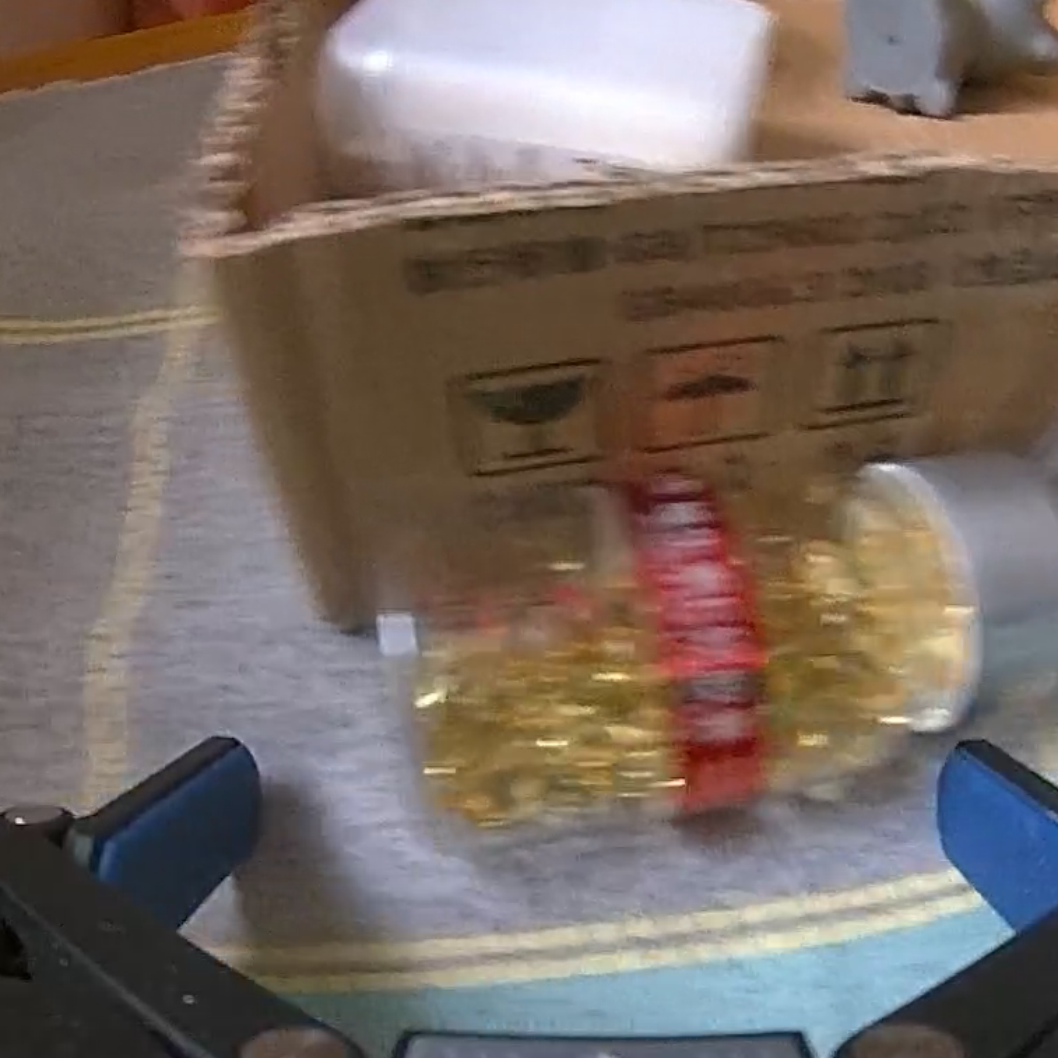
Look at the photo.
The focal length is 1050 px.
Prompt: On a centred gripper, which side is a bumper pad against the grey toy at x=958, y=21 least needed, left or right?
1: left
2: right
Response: 1

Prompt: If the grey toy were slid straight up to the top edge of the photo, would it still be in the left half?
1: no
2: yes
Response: 1

